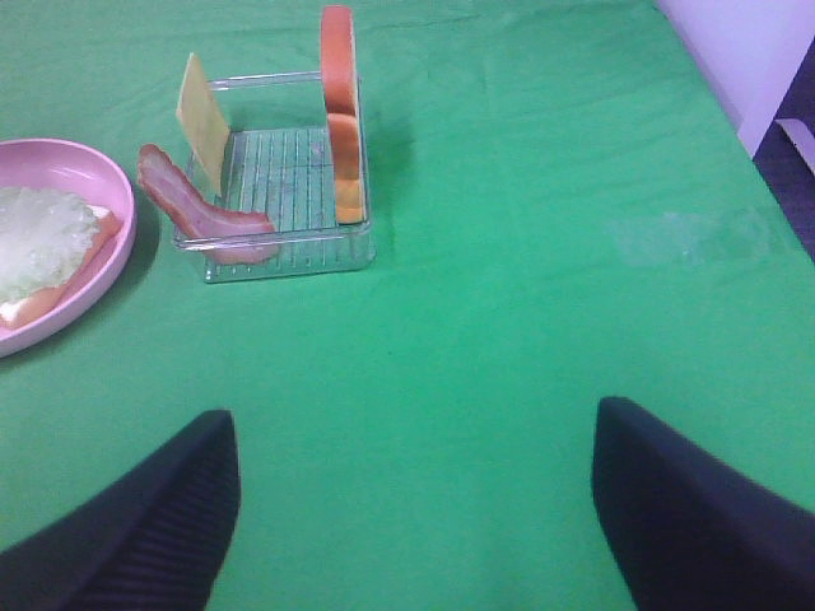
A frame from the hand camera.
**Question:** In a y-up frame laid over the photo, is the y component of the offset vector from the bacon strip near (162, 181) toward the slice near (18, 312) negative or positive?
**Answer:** negative

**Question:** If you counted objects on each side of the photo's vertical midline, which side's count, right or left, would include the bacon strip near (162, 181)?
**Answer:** left

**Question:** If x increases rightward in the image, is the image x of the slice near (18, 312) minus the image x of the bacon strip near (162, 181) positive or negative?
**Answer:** negative

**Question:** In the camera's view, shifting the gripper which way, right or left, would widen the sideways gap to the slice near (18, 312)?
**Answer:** right

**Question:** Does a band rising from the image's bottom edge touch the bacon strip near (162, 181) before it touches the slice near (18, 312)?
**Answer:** no

